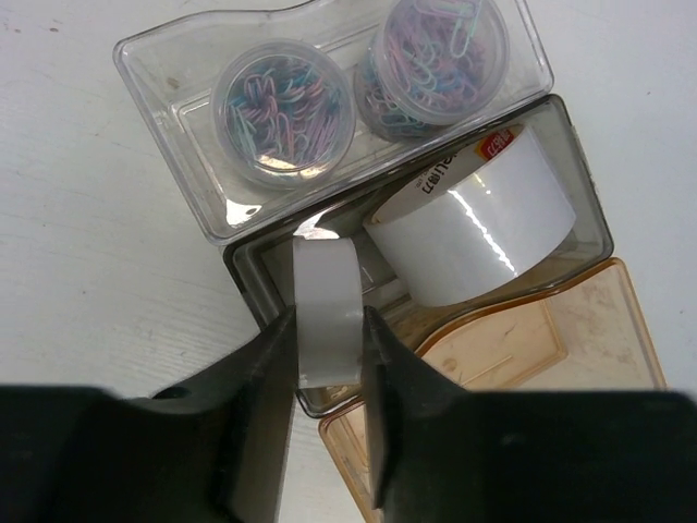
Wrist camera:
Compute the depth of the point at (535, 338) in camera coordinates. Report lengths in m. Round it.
roughly 0.27 meters
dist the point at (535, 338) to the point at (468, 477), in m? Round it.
roughly 0.26 meters
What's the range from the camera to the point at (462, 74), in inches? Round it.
roughly 7 inches
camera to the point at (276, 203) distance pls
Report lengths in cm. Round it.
roughly 22 centimeters
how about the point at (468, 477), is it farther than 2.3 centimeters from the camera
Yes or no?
yes
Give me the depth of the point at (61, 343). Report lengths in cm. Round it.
roughly 21 centimeters
